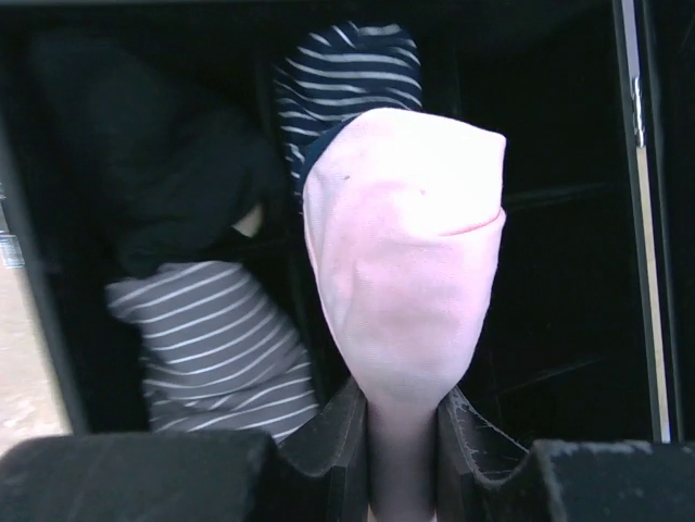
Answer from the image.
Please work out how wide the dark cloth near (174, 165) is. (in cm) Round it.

6 cm

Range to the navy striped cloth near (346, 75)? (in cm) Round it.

19 cm

